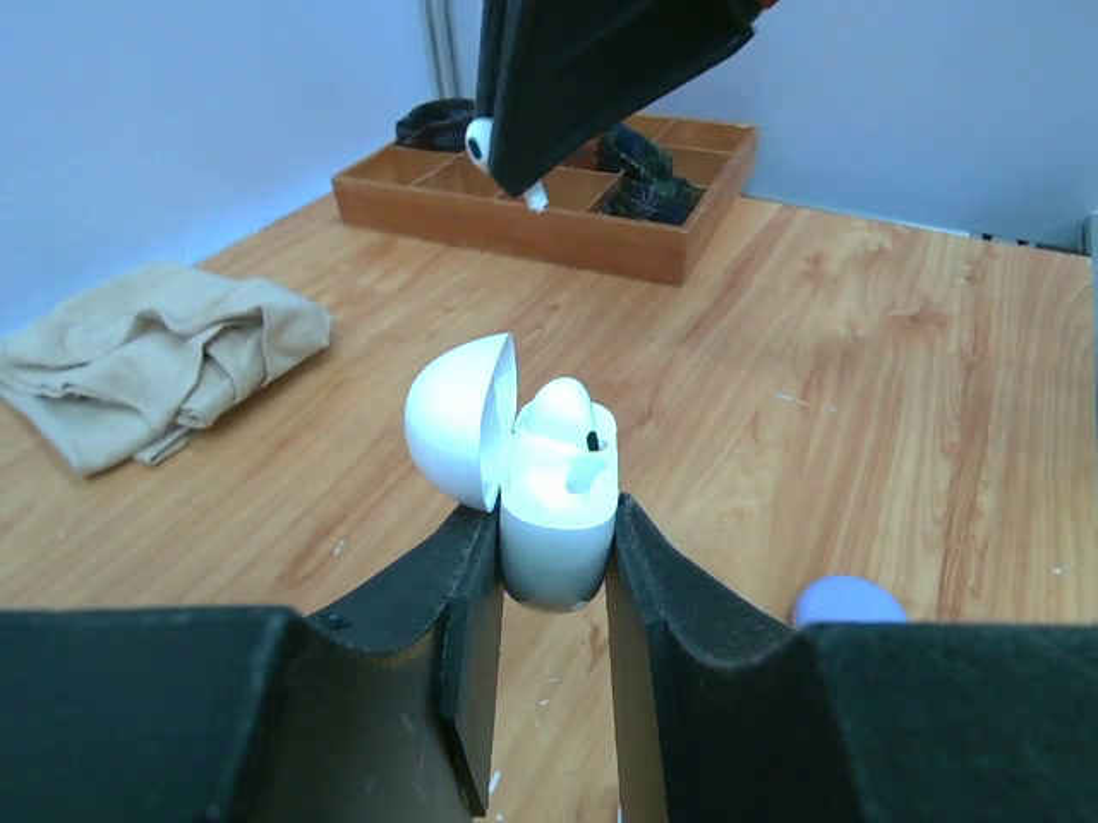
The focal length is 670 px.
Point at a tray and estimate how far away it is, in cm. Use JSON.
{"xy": [429, 196], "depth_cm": 59.5}
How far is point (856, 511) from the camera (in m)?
0.363
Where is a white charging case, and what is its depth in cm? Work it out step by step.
Location: (486, 455)
Endpoints: (450, 352), (605, 565)
Apparent size = sqrt((605 - 450)^2 + (565 - 352)^2) = 263 px
Physical size: about 4.6 cm
Distance = focal length * physical size / apparent size = 670 * 4.6 / 263 = 11.7 cm
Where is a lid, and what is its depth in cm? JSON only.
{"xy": [464, 398], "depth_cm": 11.0}
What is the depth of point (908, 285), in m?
0.534
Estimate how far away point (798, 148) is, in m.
0.706
